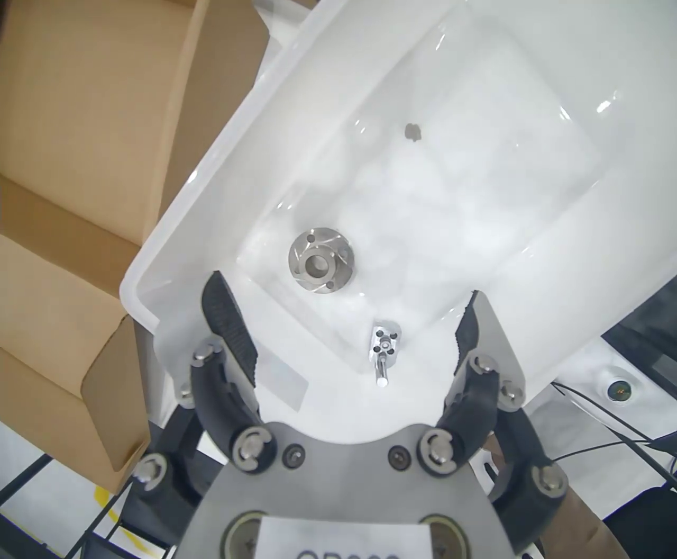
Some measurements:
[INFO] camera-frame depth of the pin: 232 mm
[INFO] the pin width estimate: 26 mm
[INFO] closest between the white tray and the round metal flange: the white tray
